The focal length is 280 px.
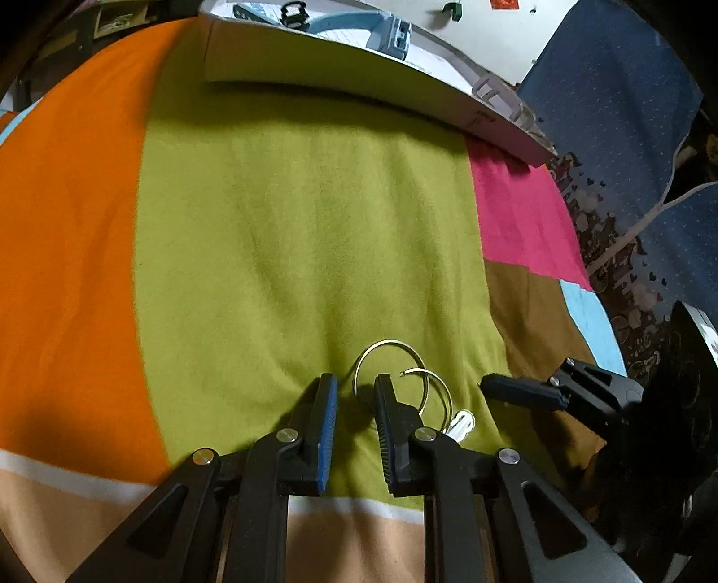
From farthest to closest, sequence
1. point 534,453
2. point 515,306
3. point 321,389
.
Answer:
point 515,306
point 534,453
point 321,389

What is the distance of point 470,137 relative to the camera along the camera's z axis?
0.177 metres

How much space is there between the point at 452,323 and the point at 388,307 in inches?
1.68

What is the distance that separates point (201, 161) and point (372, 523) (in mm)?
170

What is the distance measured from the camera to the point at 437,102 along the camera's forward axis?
130 millimetres

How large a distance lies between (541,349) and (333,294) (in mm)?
175

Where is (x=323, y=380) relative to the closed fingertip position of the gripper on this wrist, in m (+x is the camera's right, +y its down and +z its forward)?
(-0.012, -0.008, -0.026)

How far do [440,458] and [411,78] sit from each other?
0.568 ft

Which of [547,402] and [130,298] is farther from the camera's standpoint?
[547,402]

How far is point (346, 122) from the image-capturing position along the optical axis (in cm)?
12.5

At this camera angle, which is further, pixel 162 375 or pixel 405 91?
pixel 405 91

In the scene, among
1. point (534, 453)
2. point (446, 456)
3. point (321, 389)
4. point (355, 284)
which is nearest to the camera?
point (446, 456)

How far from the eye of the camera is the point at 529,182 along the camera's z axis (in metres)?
0.236

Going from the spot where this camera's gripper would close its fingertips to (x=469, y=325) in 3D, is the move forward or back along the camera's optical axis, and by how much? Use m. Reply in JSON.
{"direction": "forward", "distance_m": 0.028}

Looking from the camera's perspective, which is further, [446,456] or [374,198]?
[374,198]

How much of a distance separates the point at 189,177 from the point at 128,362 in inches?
3.03

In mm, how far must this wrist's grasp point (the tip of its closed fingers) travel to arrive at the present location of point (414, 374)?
30

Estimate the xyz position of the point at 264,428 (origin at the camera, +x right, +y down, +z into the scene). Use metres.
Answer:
(-0.032, 0.041, 0.090)

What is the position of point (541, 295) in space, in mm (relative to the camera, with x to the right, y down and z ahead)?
(166, -16, 205)

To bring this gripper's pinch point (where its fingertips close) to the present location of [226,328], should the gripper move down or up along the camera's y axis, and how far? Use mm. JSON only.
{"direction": "up", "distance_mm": 29}

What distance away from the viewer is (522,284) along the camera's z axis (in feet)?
0.626

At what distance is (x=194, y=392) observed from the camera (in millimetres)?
78

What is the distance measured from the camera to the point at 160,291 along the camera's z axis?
0.080 meters

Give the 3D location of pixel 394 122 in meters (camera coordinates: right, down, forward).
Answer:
(0.024, -0.117, 0.140)

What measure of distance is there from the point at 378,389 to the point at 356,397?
0.053 feet

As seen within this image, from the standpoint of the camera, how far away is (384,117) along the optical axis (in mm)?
136

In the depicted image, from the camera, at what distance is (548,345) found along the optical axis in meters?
0.188
